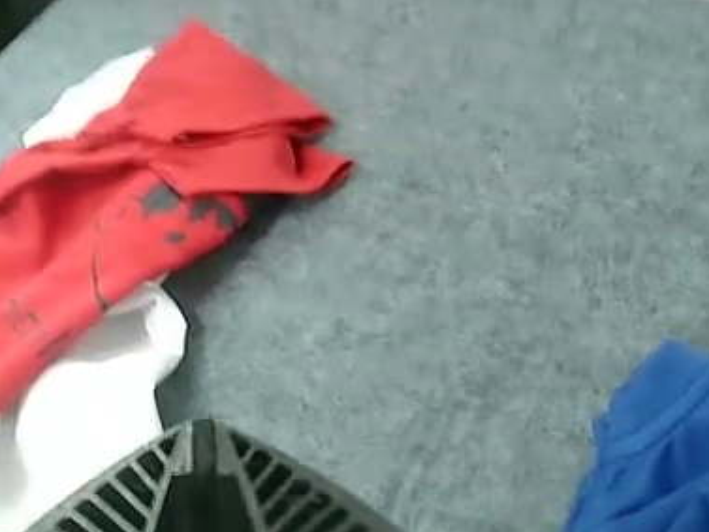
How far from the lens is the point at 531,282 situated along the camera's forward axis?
1.313 ft

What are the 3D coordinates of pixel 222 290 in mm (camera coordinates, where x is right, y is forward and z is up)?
(-65, 415, -12)

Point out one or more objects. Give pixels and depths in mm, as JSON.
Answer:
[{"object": "white shirt", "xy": [70, 410], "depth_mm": 346}, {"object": "red shirt", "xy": [111, 234], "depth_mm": 394}]

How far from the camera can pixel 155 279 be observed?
1.252 feet

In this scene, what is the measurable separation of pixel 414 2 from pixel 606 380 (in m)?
0.292

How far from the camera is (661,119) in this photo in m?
0.460

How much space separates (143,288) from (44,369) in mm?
58

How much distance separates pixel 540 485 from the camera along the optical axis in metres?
0.337

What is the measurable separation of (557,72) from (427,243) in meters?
0.142

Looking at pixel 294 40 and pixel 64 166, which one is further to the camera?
pixel 294 40

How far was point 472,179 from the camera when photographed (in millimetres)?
447

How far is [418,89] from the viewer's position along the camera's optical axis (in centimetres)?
49.7

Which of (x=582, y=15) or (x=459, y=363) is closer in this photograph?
(x=459, y=363)

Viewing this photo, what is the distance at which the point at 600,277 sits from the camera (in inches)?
15.69

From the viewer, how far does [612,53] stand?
0.496m

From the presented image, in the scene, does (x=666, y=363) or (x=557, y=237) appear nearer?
(x=666, y=363)

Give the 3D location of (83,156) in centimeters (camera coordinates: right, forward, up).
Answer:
(-13.8, 42.3, 5.6)

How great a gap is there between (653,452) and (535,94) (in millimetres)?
233
